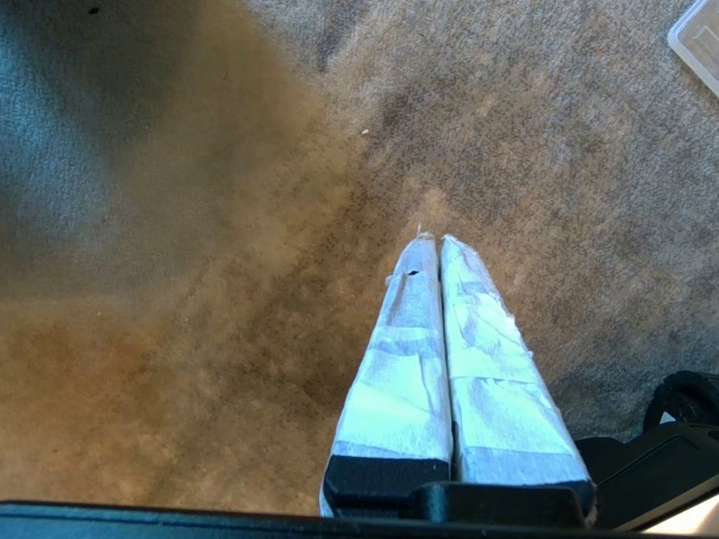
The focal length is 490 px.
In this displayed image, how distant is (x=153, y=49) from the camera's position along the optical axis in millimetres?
502

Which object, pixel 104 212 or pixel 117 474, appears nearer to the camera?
pixel 104 212

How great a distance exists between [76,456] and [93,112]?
390 mm

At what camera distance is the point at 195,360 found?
55.2 centimetres

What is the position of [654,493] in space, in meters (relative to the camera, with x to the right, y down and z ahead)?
(0.197, 0.150, 0.305)

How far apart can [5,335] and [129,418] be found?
0.537 ft

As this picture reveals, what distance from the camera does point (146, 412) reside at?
56.7 centimetres

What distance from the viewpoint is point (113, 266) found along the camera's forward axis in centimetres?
54.1

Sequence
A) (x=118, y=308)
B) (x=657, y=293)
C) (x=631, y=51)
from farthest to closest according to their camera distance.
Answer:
(x=118, y=308), (x=657, y=293), (x=631, y=51)

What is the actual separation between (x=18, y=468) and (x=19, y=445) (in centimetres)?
2.9

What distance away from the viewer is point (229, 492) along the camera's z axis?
577 millimetres

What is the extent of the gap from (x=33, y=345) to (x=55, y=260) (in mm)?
104

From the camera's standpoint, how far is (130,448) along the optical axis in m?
0.575

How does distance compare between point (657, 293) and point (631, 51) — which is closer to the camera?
point (631, 51)

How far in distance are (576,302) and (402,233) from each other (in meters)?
0.206

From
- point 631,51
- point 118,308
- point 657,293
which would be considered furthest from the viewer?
point 118,308

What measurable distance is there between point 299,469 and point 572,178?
0.448 m

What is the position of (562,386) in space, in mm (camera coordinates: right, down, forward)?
(230, 133, 530)

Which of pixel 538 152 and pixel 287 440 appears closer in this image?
pixel 538 152

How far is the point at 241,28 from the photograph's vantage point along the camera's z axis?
0.493 m

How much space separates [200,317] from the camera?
54.4 centimetres

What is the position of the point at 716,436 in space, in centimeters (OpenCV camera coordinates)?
(26.3, 12.4, 33.5)

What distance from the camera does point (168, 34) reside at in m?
0.499
